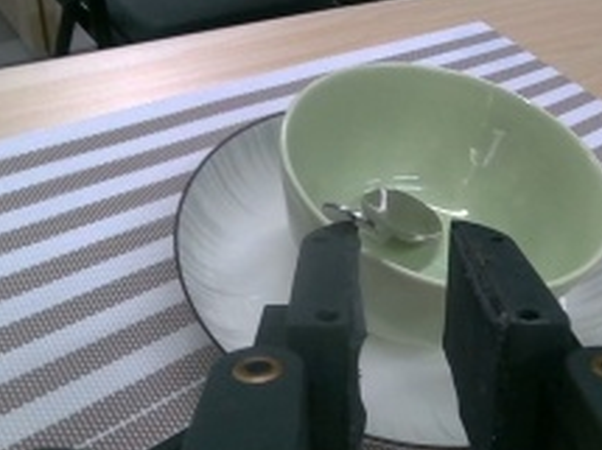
How much is the distance from the point at (457,445) to the spoon seen at (387,216)?
Options: 10 centimetres | 5 centimetres
Answer: 10 centimetres
Quick sanity check: the green bowl seen at (449,183) more than 58 centimetres out from the camera?
Options: No | Yes
Answer: No
At what distance from the camera does the point at (569,37) appear?
Options: 27 centimetres | 48 centimetres
Answer: 48 centimetres
Checking: how far is the spoon seen at (387,216) from my camera right now?
Options: 15 centimetres | 41 centimetres | 25 centimetres
Answer: 25 centimetres
From this vantage point, how far off is the plate seen at (228,247)?
Options: 13 centimetres | 25 centimetres | 7 centimetres | 48 centimetres
Answer: 25 centimetres
In terms of distance to the camera, which is greater: the point at (457,445) or the point at (183,331)?
Options: the point at (457,445) | the point at (183,331)
Answer: the point at (183,331)
Depth-wise, which is further back, the point at (208,132) or the point at (429,280)?
Options: the point at (429,280) | the point at (208,132)
Answer: the point at (208,132)
camera to the point at (295,434) distance pls
Options: 8 centimetres | 6 centimetres
Answer: 6 centimetres
